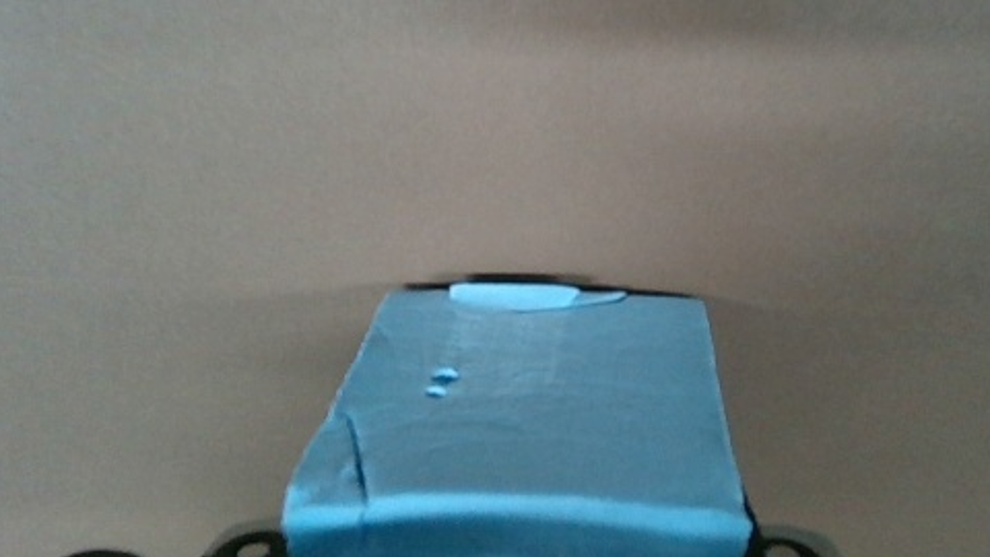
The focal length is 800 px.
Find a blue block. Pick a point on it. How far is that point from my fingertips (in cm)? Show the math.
Where the fingertips would meet: pixel (539, 509), depth ≈ 16.4 cm
Blue block: pixel (516, 516), depth ≈ 10.8 cm
Forward = object depth - fingertip depth = 10.8 - 16.4 = -5.6 cm
Right of the fingertips ≈ 0.0 cm
Down from the fingertips ≈ -2.0 cm
Straight-line distance = √(forward² + right² + down²) = √((-5.6)² + 0.0² + (-2.0)²) = 5.9 cm
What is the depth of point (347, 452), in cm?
11.5
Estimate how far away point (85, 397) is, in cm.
16.6
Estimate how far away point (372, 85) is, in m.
0.140
